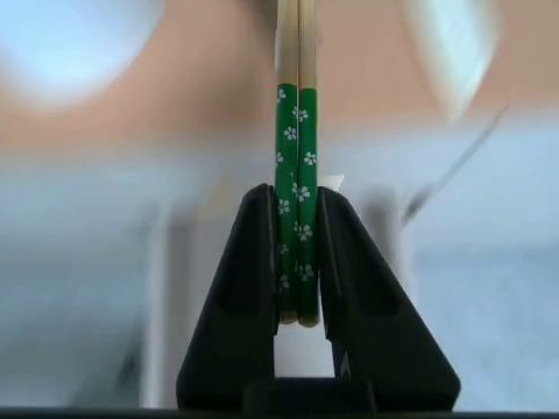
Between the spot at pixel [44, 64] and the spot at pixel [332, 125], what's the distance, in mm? That's roughly 218 mm.
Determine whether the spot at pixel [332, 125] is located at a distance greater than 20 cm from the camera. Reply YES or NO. YES
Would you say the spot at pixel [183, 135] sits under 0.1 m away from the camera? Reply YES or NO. NO
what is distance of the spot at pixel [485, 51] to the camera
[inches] Close to 11.1 in.
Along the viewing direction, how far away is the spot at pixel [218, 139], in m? About 0.278 m from the camera.
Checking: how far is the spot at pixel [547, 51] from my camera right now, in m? I'd estimate 0.280 m.
